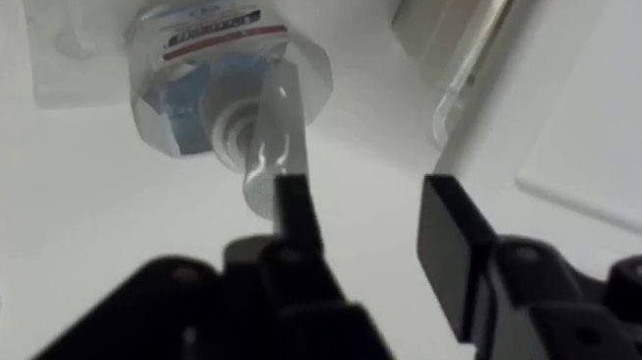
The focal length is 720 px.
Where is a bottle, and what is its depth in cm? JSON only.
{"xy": [229, 75], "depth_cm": 24.6}
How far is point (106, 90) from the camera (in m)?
0.356
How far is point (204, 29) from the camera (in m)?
0.278
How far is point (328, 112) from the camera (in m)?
0.380
